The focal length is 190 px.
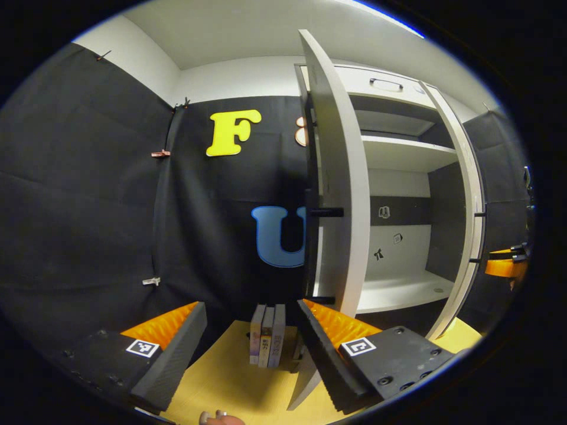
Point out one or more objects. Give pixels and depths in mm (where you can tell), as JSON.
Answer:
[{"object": "yellow table", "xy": [233, 378]}, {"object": "cabinet", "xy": [404, 159], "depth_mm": 505}]

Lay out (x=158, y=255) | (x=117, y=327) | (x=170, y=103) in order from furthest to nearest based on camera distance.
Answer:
1. (x=170, y=103)
2. (x=158, y=255)
3. (x=117, y=327)

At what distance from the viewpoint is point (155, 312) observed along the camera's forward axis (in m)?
0.659

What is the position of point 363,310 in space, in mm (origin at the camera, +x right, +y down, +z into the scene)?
(212, 269, 382)

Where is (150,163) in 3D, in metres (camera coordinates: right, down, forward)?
(-0.585, -0.262, 0.672)

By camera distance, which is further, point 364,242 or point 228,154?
point 228,154

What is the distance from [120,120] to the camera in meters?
0.444

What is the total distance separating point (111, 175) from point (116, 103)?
0.347m

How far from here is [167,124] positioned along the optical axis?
0.740 meters

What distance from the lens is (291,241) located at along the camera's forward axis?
879 millimetres

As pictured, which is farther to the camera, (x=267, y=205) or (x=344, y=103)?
(x=267, y=205)

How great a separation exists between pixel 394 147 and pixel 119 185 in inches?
36.60

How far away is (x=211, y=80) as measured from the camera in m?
0.879

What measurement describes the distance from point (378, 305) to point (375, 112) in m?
0.639

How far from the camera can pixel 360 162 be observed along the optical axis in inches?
5.57

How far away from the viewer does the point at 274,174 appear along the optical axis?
867 millimetres

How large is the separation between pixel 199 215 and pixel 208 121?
1.858ft

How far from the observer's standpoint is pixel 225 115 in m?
0.847
